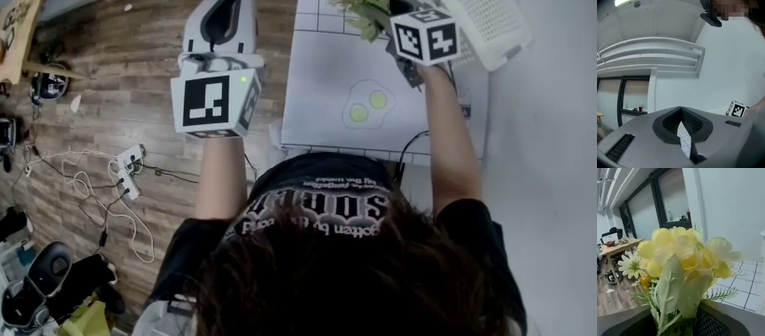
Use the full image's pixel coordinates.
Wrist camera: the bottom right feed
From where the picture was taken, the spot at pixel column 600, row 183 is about 150cm away.
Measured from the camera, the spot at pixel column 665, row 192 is 146cm away.
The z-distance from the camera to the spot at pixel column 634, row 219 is 271cm.
